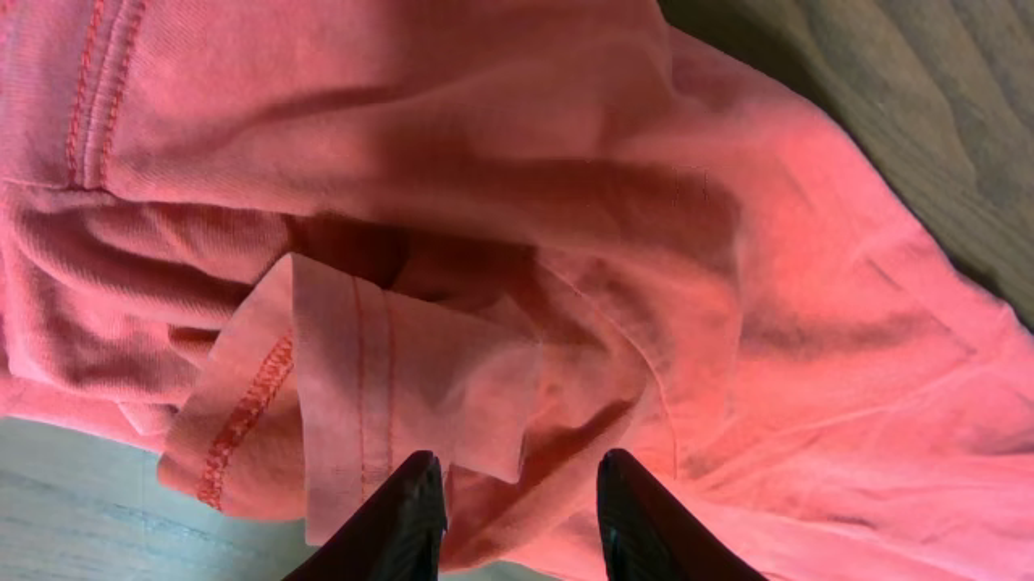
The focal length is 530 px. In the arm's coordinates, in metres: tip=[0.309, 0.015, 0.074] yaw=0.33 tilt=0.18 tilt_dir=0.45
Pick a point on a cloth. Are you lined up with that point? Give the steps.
Cloth: at (464, 228)
Going straight down, the gripper lands at: (481, 329)
Gap right in the image: about -0.003 m
Gap up in the image: about 0.023 m
Image right, in the arm's axes = (cos(yaw), sin(yaw)) = (cos(0.33), sin(0.33)) = (0.946, 0.324)
Image up, in the arm's axes = (-sin(yaw), cos(yaw)) = (-0.324, 0.946)
Move = gap right * image right + gap up * image up = -0.003 * (0.946, 0.324) + 0.023 * (-0.324, 0.946) = (-0.010, 0.021) m
New position = tip + move = (0.309, 0.015) + (-0.010, 0.021) = (0.299, 0.036) m
Length of the move = sqrt((-0.010)^2 + 0.021^2) = 0.023 m
Lined up (within 0.02 m)? 0.023 >= 0.02, so no
